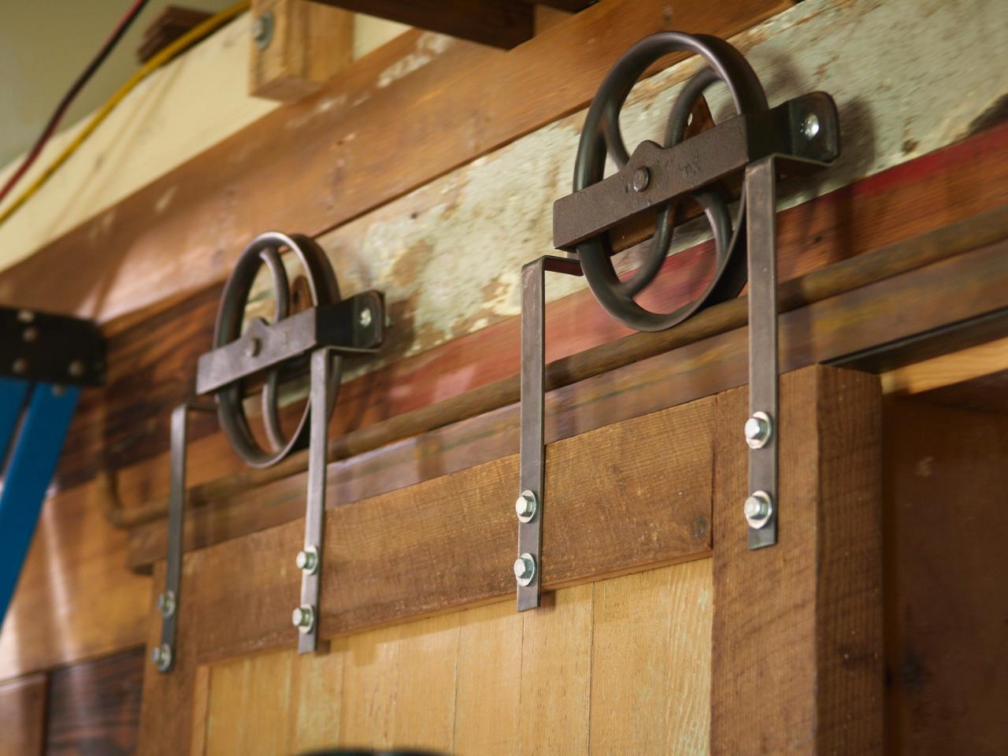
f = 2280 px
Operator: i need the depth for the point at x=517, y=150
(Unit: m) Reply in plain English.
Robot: It's roughly 1.73 m from the lens.
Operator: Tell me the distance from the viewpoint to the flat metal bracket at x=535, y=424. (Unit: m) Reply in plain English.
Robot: 1.55 m from the camera.
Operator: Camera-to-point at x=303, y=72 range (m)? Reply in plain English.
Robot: Estimated at 1.98 m.
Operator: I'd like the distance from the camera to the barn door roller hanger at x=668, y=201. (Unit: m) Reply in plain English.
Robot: Estimated at 1.49 m.
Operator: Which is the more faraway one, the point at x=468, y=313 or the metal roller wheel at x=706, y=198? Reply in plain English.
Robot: It would be the point at x=468, y=313.
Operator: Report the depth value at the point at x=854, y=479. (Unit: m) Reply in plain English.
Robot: Somewhere near 1.36 m.
